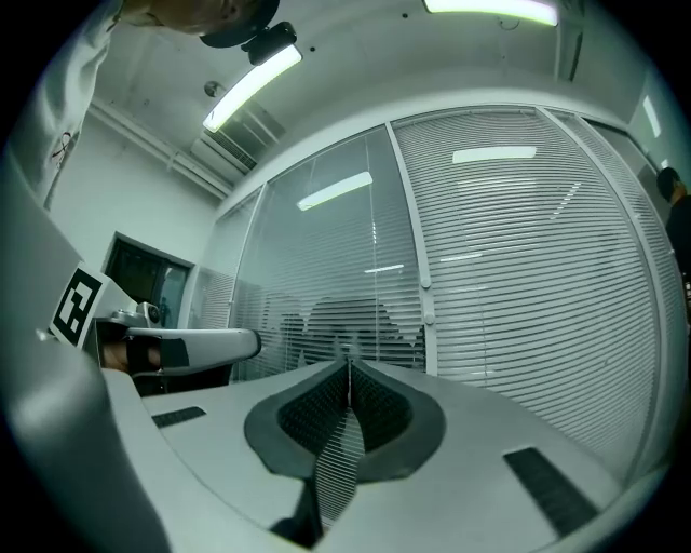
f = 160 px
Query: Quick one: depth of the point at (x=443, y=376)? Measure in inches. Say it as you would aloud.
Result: fifteen inches
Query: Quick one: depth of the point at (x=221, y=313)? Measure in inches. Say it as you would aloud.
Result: thirty-nine inches
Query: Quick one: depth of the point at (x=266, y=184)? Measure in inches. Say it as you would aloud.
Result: fifty-two inches
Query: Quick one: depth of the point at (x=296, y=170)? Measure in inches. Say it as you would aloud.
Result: forty-six inches
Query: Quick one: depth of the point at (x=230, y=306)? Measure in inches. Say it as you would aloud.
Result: thirty-seven inches
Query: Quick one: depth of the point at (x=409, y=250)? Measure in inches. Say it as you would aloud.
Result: twenty-three inches
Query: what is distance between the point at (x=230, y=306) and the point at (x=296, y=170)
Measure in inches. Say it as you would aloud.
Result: forty-six inches
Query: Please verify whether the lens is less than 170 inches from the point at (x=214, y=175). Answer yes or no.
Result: yes
